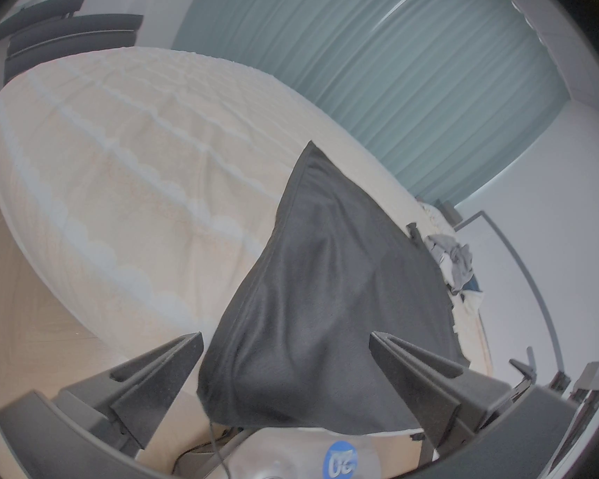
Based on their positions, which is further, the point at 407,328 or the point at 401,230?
the point at 401,230

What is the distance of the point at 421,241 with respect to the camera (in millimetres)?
543

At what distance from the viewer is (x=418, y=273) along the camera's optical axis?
37.1 centimetres

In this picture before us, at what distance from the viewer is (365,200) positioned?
1.248 feet

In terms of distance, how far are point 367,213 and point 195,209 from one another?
0.987 feet

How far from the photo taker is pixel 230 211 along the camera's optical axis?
153 mm

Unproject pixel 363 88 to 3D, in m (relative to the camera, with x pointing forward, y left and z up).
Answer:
(1.157, -0.522, 1.190)

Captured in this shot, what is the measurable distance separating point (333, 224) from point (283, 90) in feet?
2.94

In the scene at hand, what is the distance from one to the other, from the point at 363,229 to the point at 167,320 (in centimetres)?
28.3

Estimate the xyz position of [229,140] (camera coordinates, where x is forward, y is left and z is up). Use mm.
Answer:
(214, 92, 133)

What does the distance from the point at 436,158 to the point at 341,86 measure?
104.4cm

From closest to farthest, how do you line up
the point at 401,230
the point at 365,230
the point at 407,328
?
the point at 407,328, the point at 365,230, the point at 401,230

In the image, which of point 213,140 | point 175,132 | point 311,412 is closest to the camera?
point 311,412

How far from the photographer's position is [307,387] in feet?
0.36

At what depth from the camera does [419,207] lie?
1.27 m

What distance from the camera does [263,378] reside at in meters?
0.10

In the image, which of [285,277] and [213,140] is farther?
[213,140]

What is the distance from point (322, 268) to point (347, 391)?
117 millimetres

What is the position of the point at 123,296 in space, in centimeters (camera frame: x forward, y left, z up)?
(7.6, 10.4, -3.3)

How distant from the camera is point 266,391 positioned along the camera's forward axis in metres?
0.09

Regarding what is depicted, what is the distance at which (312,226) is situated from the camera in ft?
0.68

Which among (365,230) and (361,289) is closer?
(361,289)

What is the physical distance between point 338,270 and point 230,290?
0.12m
